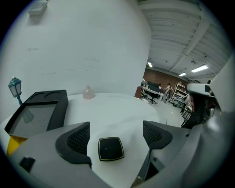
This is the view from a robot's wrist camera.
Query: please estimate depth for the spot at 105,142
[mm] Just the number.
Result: 131
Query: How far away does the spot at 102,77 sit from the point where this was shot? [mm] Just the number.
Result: 505
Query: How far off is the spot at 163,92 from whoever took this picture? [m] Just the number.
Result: 3.732
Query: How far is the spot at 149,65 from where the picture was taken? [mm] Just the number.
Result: 3964
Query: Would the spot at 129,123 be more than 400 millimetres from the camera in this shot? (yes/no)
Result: no
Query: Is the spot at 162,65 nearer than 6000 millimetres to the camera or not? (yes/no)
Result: yes
